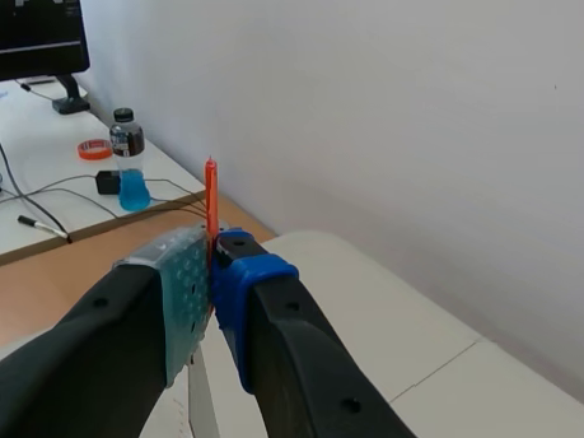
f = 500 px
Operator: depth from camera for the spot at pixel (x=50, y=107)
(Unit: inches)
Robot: Approximately 62.2 inches
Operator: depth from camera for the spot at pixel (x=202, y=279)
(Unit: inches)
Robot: Approximately 4.8 inches
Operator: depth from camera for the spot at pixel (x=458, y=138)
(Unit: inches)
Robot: Approximately 26.8 inches
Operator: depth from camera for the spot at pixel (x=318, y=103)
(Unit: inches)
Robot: Approximately 33.9 inches
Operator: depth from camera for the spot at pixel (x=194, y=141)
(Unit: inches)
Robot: Approximately 48.9 inches
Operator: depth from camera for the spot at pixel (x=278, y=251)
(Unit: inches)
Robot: Approximately 26.4 inches
